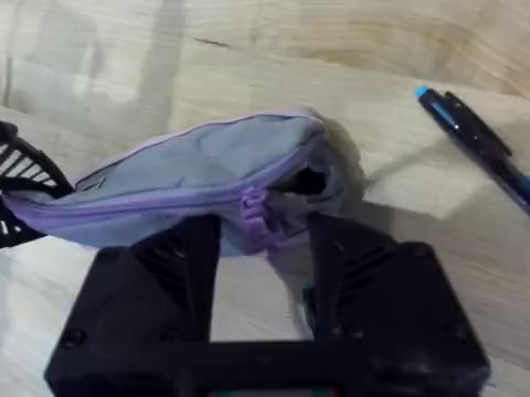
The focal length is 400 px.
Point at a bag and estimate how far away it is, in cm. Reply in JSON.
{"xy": [245, 169], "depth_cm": 20.3}
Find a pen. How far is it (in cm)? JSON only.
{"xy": [460, 122], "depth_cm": 21.4}
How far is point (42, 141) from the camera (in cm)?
36.0
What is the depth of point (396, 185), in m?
0.24
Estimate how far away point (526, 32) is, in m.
0.21
